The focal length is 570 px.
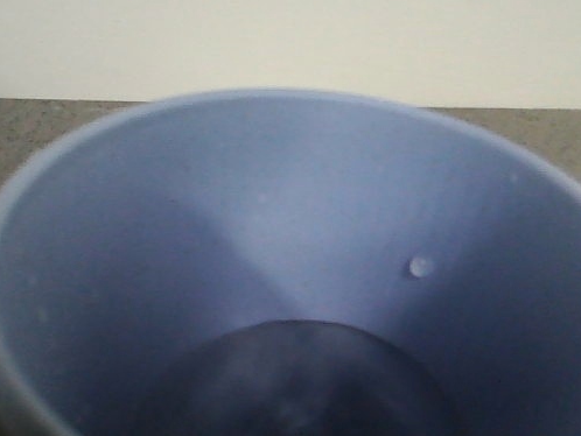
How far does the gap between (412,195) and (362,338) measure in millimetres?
32

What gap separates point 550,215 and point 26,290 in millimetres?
74

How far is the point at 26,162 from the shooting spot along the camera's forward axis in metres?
0.284

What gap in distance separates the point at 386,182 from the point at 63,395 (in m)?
0.060

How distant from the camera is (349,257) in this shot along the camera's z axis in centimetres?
10.8

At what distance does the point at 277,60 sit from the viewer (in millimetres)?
353

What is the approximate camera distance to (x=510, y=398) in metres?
0.082

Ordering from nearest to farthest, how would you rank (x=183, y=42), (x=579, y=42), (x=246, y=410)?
(x=246, y=410), (x=183, y=42), (x=579, y=42)

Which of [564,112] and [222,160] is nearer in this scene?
[222,160]

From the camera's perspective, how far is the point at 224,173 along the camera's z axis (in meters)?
0.100

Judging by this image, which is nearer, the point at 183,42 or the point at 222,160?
the point at 222,160

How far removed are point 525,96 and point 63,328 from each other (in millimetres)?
376

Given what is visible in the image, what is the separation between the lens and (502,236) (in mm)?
90

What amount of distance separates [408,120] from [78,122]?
266 mm

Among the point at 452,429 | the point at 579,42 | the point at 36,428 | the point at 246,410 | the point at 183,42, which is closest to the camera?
the point at 36,428

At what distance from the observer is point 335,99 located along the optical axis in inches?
3.83

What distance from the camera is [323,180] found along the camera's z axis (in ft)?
0.337

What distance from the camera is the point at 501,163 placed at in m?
0.090

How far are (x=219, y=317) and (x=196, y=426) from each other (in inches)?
0.79

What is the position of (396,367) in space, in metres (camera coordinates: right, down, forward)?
(0.020, 0.029, 0.109)

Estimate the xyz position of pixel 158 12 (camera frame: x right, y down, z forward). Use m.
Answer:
(-0.075, -0.117, 0.327)

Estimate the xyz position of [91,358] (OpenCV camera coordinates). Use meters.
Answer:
(-0.030, 0.021, 0.087)

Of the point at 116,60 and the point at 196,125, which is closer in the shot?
the point at 196,125
